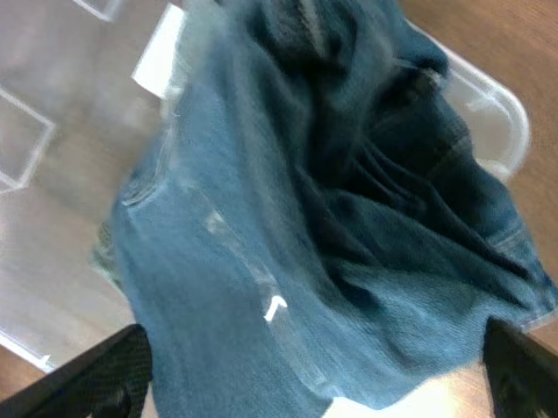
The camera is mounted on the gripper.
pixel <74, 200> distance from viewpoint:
14.2 in.
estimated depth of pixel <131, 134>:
13.5 in.
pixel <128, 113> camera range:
13.4 in.
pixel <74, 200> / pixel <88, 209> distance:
0.6 in.
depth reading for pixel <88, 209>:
14.2 in.
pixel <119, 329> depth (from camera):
14.8 in.
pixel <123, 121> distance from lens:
13.4 in.
